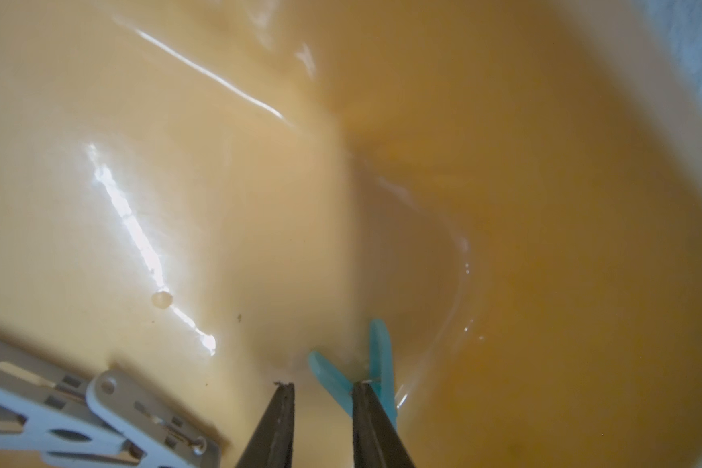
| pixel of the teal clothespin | x=379, y=361 |
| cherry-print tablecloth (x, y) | Can't see any cherry-print tablecloth |
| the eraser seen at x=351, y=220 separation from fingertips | Not found |
